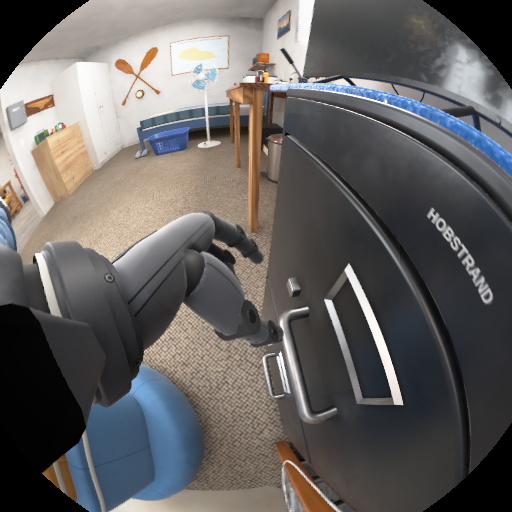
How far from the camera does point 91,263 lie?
0.040 m

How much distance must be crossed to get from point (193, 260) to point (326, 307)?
0.123 meters

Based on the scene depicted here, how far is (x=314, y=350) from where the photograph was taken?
182 millimetres

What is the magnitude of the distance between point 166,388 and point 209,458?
12.91 inches

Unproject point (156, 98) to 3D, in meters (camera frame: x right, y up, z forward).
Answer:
(-1.854, 2.934, 2.167)

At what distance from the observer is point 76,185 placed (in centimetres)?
164.9

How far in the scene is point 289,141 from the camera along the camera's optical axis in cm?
18.1

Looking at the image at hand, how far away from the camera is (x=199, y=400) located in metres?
0.496

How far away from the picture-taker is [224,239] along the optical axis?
0.155 m

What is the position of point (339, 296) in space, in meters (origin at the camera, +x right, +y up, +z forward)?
(0.064, -0.031, 0.129)

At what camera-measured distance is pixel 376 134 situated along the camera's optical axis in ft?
0.219

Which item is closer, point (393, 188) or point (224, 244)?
point (393, 188)

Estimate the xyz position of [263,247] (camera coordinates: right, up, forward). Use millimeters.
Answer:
(39, 45, 965)

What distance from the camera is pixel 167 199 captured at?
1.260m

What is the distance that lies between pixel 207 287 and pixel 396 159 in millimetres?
110

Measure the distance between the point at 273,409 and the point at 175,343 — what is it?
17.76 inches

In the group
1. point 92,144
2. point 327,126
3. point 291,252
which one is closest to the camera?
point 327,126

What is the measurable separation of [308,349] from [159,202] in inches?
55.69

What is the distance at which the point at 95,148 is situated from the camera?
1.786m

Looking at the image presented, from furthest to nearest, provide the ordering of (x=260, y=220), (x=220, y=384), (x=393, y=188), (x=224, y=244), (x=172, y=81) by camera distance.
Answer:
(x=172, y=81)
(x=260, y=220)
(x=224, y=244)
(x=220, y=384)
(x=393, y=188)

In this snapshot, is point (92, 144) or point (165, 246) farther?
point (92, 144)

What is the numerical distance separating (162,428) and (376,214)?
2.006ft

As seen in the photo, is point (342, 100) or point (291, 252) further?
point (291, 252)
